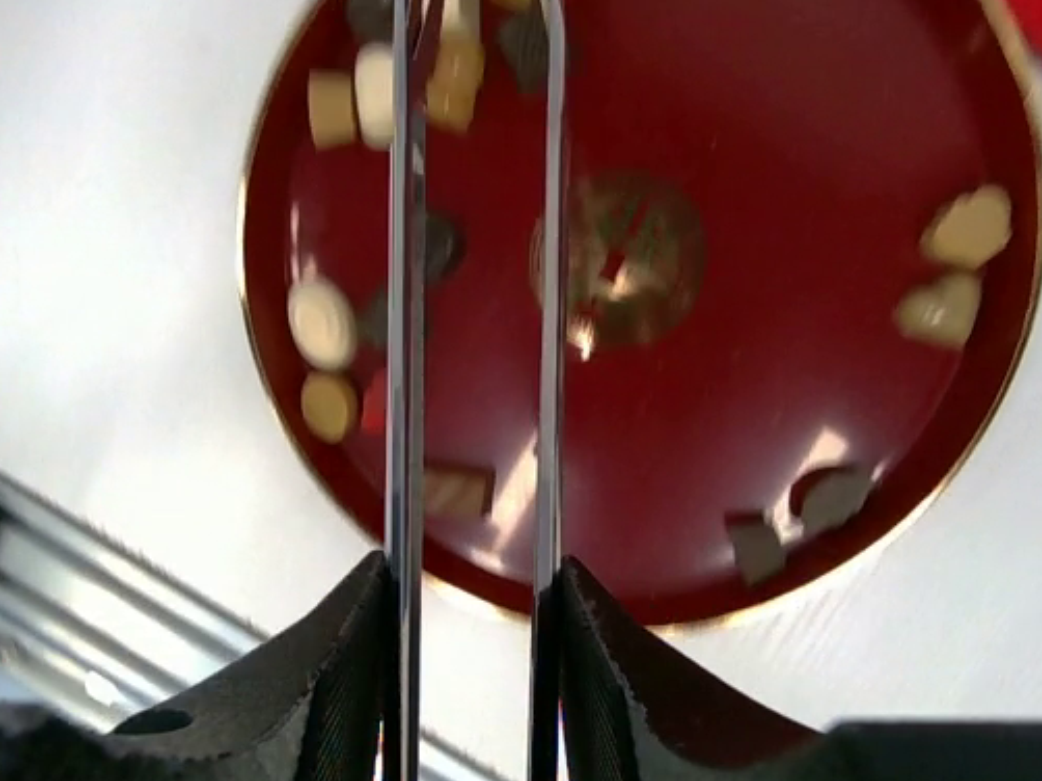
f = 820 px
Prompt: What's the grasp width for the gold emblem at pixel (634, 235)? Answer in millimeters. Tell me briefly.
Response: Side to side, the width of the gold emblem at pixel (634, 235) is about 52 millimeters.

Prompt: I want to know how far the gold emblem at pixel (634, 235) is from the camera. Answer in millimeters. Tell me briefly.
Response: In camera coordinates, the gold emblem at pixel (634, 235) has a depth of 325 millimeters.

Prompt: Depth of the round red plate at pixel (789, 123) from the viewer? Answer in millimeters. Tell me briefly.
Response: In camera coordinates, the round red plate at pixel (789, 123) has a depth of 310 millimeters.

